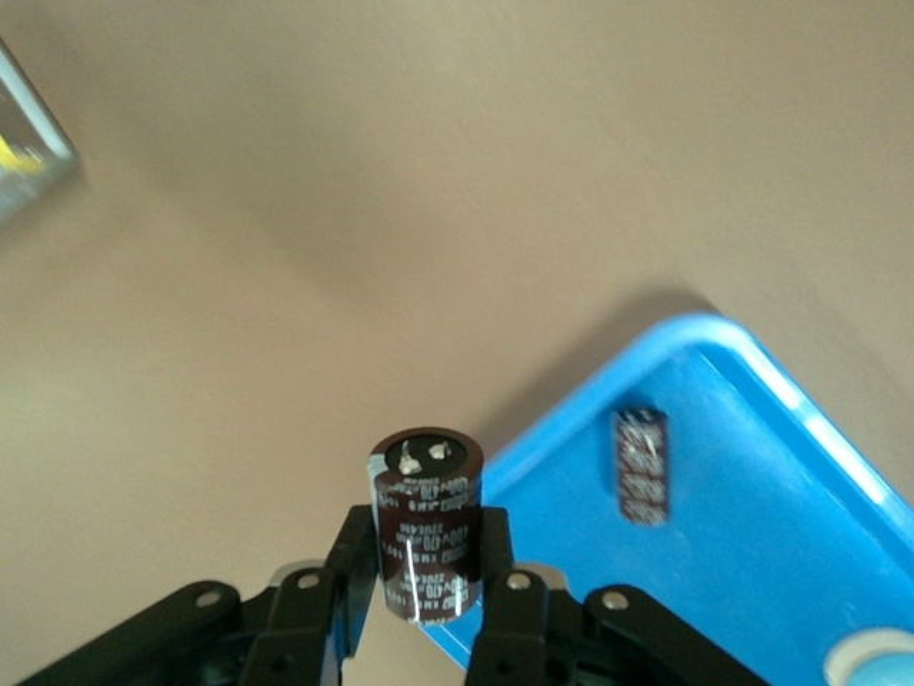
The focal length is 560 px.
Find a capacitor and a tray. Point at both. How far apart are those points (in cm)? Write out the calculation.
Capacitor: pixel (423, 470), depth ≈ 14.0 cm
Tray: pixel (781, 550), depth ≈ 32.8 cm
Offset in the image plane ≈ 22.0 cm
Depth offset = 32.8 - 14.0 = 18.8 cm
Straight-line distance = √(offset in the image plane² + depth offset²) = √(22.0² + 18.8²) = 28.9 cm
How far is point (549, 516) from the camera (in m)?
0.35
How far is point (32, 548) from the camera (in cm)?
42.5
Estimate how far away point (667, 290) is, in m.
0.30
